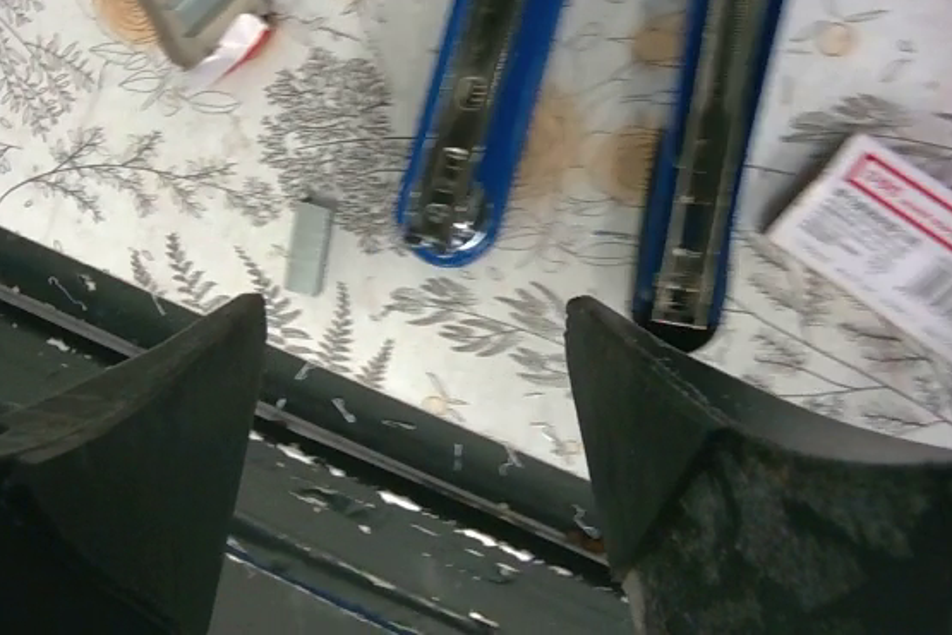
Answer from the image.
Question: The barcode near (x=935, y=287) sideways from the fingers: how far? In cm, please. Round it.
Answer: right by 15

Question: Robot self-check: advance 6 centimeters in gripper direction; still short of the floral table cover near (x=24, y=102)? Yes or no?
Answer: Yes.

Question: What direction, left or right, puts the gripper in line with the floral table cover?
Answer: left

